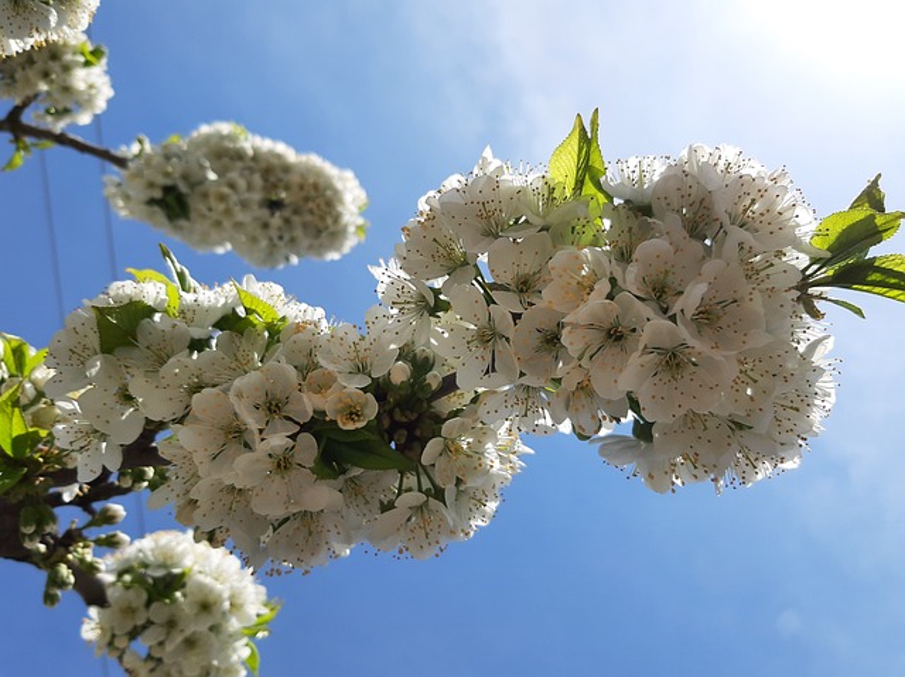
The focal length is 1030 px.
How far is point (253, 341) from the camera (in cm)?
34.8
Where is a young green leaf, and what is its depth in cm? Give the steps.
Position in the image: (596, 166)
Opposite edges: (594, 109), (596, 199)
Size in the image = sqrt((596 - 594)^2 + (199 - 109)^2) = 90 px
Actual size ≈ 2.9 cm
Distance = focal length * actual size / size in the image = 1030 * 2.9 / 90 = 33.2 cm
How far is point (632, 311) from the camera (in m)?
0.292
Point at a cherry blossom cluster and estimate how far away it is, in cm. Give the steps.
Position in the image: (280, 421)
Opposite edges: (51, 349), (501, 485)
Size in the image = sqrt((501 - 51)^2 + (485 - 349)^2) = 470 px
Actual size ≈ 15.6 cm
Distance = focal length * actual size / size in the image = 1030 * 15.6 / 470 = 34.2 cm
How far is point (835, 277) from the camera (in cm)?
32.3
